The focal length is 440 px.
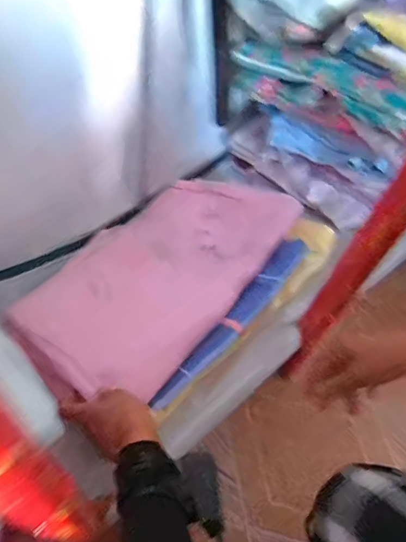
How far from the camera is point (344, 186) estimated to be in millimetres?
847

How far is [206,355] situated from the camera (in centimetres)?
63.3

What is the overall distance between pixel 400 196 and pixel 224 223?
0.358m

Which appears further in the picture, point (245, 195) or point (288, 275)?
point (245, 195)

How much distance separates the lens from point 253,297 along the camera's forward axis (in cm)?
69.7

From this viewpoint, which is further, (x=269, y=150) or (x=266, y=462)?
(x=269, y=150)

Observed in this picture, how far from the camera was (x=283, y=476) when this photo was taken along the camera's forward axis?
0.697m

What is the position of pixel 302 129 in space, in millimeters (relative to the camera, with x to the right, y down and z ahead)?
(184, -266, 871)

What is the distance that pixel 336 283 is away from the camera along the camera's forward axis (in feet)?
1.800

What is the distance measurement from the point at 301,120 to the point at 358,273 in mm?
437

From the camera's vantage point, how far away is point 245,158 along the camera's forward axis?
3.180 feet

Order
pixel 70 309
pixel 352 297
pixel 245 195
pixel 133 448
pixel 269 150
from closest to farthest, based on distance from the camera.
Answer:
pixel 133 448 < pixel 352 297 < pixel 70 309 < pixel 245 195 < pixel 269 150

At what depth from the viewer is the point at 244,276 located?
717 mm

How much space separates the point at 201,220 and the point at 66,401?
0.394 metres

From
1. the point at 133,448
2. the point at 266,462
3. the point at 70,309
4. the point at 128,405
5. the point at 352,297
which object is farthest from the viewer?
the point at 266,462

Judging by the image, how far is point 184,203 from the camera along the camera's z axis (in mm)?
816

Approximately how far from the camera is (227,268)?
2.338ft

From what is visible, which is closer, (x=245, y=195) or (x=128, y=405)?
(x=128, y=405)

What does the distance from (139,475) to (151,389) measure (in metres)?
0.192

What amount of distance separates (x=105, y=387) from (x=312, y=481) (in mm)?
375

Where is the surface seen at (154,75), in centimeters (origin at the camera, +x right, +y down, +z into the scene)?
(-8.0, -31.0, 70.4)

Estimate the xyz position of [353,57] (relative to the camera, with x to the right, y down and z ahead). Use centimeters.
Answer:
(22.0, -31.7, 69.9)

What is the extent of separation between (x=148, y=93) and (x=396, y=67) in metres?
0.361
